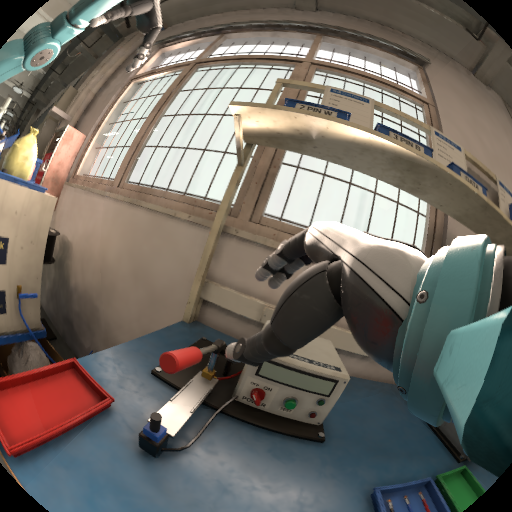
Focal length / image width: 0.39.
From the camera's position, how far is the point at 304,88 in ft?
2.18

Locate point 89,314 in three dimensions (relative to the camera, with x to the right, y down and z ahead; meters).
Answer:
(-1.000, 0.351, 0.860)

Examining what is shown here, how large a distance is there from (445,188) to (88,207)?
1.75 meters

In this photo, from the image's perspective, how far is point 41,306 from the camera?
1.03 meters

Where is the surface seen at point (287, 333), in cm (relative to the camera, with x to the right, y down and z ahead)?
(1.5, 3.7, 9.0)

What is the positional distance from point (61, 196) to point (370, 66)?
3.97 meters

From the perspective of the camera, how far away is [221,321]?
707mm

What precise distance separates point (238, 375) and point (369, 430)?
365 mm

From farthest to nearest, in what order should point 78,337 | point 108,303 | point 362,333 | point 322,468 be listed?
point 78,337 > point 108,303 > point 322,468 > point 362,333

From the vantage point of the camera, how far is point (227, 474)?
15.3 cm

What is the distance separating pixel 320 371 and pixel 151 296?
74.2cm

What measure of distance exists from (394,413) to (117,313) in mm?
1217

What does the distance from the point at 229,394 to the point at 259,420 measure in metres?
0.09

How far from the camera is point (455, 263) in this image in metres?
0.03

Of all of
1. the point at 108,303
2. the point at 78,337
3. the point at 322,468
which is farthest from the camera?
the point at 78,337

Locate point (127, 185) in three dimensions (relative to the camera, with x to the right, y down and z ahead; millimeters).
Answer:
(-727, -399, 910)

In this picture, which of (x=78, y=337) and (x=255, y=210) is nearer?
(x=255, y=210)

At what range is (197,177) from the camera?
5.871ft

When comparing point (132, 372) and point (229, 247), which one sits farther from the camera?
point (229, 247)

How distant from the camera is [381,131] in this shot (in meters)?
0.40

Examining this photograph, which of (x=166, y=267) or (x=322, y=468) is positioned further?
(x=166, y=267)

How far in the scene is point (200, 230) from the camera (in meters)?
0.75

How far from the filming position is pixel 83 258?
2.948 feet
